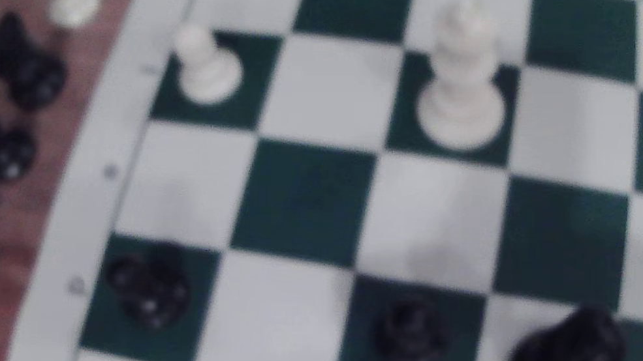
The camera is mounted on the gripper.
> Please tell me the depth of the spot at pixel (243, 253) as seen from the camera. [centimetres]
22.9 centimetres
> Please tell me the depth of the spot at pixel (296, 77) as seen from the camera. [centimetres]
25.0 centimetres
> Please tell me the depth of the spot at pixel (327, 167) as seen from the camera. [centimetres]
23.7 centimetres
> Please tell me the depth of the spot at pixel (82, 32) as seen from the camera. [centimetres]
27.0 centimetres
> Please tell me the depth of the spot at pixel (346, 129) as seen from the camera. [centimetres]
24.1 centimetres
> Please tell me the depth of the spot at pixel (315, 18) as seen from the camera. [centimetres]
25.8 centimetres
